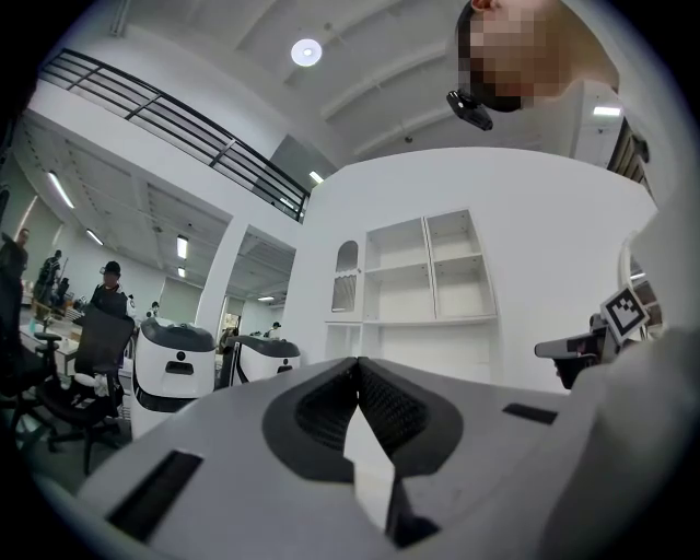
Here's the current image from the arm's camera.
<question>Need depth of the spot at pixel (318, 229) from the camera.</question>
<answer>Somewhere near 2.11 metres.</answer>
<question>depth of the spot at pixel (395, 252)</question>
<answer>Close to 1.24 metres.</answer>
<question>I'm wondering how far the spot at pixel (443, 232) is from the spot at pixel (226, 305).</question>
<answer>Roughly 6.59 metres in a straight line.</answer>
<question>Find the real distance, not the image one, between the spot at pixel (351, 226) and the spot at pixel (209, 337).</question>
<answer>Best guess: 1.59 metres.</answer>
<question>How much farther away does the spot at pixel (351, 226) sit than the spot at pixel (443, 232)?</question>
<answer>0.69 metres, approximately.</answer>
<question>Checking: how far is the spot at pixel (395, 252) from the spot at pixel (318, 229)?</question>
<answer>Roughly 1.25 metres in a straight line.</answer>
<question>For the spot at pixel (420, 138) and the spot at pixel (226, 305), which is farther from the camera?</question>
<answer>The spot at pixel (226, 305), it's more distant.</answer>
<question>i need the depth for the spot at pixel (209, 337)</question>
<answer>Estimated at 0.87 metres.</answer>
